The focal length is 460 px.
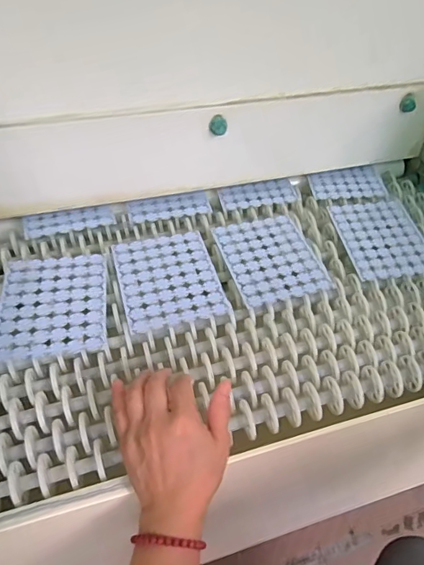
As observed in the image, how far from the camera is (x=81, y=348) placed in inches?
20.12

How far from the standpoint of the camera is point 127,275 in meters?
0.590

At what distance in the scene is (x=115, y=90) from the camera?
2.254 feet

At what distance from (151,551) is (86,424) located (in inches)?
5.95

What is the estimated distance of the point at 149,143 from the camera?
0.723 m

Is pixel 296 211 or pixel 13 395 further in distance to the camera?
pixel 296 211

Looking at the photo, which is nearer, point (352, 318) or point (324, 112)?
point (352, 318)

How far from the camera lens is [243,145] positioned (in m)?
0.721

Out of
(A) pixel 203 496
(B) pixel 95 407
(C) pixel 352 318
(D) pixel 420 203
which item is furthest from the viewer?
(D) pixel 420 203

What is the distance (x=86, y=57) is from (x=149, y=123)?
0.108 m

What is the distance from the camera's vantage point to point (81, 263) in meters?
0.608

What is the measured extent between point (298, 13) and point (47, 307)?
486 millimetres

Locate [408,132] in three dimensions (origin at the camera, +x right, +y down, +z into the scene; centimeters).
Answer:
(30.8, -23.2, 71.8)

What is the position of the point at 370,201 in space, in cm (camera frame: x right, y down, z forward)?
(24.5, -12.3, 70.4)

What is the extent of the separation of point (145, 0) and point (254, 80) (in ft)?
0.547

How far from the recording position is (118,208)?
0.694 metres

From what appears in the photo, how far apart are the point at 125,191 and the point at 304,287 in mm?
330

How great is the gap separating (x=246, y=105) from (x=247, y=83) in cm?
3.1

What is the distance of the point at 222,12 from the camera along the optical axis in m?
0.638

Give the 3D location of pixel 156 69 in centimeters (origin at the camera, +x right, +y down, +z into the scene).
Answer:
(-7.1, -28.6, 68.0)

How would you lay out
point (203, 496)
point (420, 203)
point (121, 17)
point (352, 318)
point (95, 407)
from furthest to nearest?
point (420, 203) > point (121, 17) > point (352, 318) > point (95, 407) > point (203, 496)

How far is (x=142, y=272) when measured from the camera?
0.593 metres

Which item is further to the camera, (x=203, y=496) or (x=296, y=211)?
(x=296, y=211)
